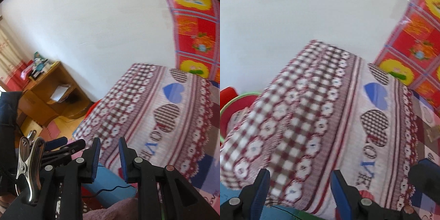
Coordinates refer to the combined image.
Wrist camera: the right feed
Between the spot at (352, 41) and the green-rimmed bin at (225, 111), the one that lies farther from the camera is the green-rimmed bin at (225, 111).
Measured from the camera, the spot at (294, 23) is 381 millimeters away.
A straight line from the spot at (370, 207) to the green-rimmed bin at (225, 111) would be 622 millimeters long.
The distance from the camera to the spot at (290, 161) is 202 millimeters.
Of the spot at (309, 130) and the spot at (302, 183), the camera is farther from the spot at (309, 130).
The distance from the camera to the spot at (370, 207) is 66 millimeters.
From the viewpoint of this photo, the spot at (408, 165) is 273 millimeters away.
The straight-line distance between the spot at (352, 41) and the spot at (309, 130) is 293 millimeters.
